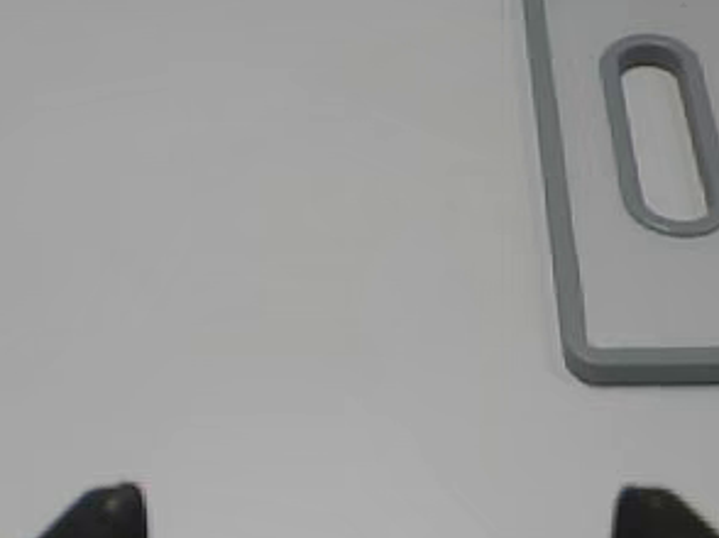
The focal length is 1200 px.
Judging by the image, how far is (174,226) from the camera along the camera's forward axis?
18.13 inches

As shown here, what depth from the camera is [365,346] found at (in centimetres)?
41.8

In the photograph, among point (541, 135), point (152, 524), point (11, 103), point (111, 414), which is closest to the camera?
point (152, 524)

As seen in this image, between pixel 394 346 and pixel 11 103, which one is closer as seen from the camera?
pixel 394 346

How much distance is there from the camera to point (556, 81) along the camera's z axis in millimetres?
490

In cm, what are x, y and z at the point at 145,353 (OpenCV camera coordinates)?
(-7.5, 3.0, 42.2)

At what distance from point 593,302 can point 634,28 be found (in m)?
0.149

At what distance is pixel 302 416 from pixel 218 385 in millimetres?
33

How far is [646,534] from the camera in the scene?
106 mm

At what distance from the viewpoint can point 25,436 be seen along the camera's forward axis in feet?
1.324

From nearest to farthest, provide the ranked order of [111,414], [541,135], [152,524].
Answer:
[152,524]
[111,414]
[541,135]

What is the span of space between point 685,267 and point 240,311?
0.520 feet

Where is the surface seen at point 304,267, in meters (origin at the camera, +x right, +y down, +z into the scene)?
(-0.020, 0.000, 0.443)

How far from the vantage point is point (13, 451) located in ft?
1.313

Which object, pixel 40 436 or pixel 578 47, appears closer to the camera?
pixel 40 436

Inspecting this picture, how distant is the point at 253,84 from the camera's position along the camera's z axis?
1.674 feet

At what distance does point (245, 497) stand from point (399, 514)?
5.0cm

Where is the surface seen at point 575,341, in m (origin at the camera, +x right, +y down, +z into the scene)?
(0.073, 0.024, 0.403)

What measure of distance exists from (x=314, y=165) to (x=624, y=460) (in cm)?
17.3

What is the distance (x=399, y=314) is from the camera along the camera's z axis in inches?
16.76

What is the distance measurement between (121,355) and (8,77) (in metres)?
0.168

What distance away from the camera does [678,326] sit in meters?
0.406

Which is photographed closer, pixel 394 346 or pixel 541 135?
pixel 394 346
